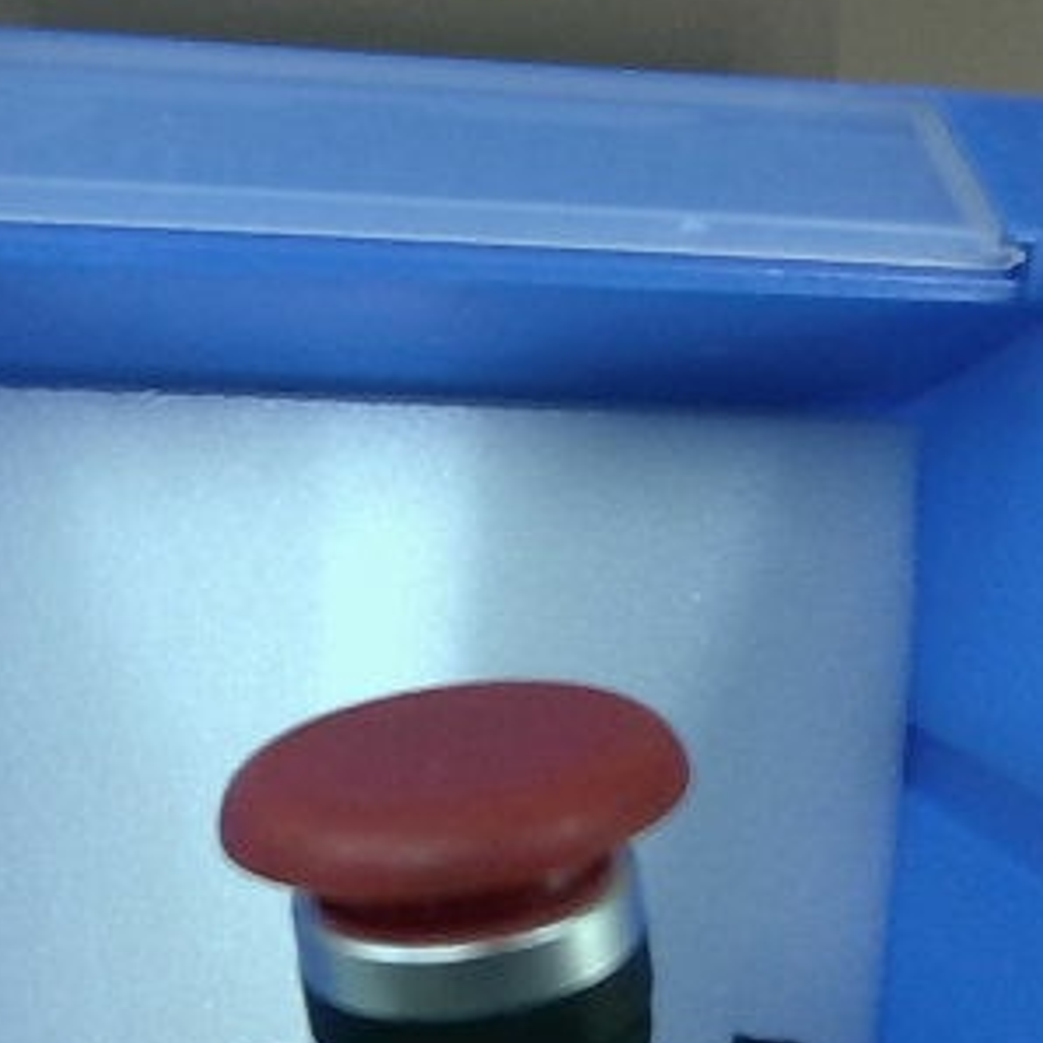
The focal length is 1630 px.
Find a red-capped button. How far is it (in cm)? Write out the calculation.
Position in the image: (442, 813)
Edges: (224, 847), (687, 776)
Span in the image = sqrt((687 - 224)**2 + (847 - 776)**2) = 468 px
Real span ~ 4.1 cm
Distance = focal length * real span / span in the image = 1630 * 4.1 / 468 = 14.3 cm
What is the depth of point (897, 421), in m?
0.27
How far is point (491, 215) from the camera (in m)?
0.22
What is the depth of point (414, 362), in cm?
24.7
